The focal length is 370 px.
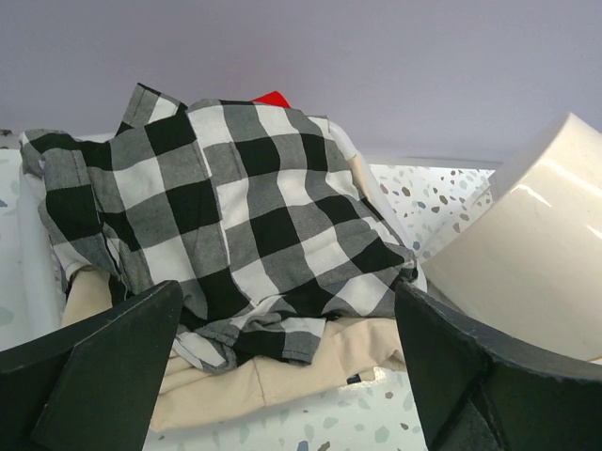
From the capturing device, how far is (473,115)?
0.607 metres

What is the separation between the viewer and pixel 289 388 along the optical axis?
0.276m

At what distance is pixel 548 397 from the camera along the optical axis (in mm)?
56

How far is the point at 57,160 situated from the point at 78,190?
28mm

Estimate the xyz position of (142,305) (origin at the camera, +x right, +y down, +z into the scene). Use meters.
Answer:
(-0.051, 0.024, 0.112)

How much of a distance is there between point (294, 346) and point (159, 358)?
0.560ft

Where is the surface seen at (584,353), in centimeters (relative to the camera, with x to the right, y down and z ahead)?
(26.1, 11.8, 34.1)

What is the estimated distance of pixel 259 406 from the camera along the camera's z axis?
10.45 inches

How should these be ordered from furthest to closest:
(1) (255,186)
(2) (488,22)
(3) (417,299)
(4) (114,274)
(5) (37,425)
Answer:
1. (2) (488,22)
2. (1) (255,186)
3. (4) (114,274)
4. (3) (417,299)
5. (5) (37,425)

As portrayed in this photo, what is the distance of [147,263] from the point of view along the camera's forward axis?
30.3 centimetres

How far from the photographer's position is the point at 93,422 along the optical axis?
8.6 cm

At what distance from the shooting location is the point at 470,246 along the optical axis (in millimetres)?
363

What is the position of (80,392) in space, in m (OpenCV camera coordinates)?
(-0.051, 0.037, 0.081)

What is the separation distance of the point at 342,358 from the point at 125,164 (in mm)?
250

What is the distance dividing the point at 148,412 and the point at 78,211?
0.183 meters

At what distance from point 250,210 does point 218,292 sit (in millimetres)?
82

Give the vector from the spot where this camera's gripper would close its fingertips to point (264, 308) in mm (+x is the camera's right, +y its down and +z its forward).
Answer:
(-28, 44, 166)

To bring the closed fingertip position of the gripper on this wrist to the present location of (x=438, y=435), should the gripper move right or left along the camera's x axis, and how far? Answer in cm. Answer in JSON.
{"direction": "right", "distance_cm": 4.5}

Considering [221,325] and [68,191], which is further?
[221,325]

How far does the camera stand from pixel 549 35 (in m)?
0.486

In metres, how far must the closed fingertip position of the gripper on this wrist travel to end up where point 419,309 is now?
0.054

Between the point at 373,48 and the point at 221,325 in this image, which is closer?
the point at 221,325

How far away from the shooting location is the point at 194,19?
383 mm

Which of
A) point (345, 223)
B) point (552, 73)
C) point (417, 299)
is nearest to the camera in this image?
point (417, 299)

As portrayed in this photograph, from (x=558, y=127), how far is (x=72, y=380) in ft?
1.442

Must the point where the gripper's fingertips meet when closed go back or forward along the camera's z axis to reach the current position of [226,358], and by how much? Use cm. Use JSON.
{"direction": "forward", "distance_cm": 13.0}

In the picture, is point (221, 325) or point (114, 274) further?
point (221, 325)
